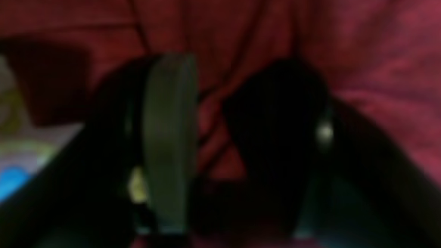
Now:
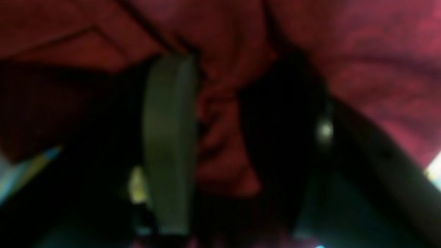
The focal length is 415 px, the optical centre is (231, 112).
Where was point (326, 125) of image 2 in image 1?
on the gripper
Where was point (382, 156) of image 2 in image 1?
on the gripper
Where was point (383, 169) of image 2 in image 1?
on the gripper
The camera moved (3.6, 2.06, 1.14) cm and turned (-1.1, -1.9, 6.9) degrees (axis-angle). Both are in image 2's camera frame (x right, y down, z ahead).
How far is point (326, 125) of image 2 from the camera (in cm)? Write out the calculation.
Match in image 1: it moves with the camera, so can't triangulate
Depth ≈ 8.8 cm
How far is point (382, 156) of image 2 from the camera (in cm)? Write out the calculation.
Match in image 1: it moves with the camera, so can't triangulate
Depth ≈ 7.9 cm
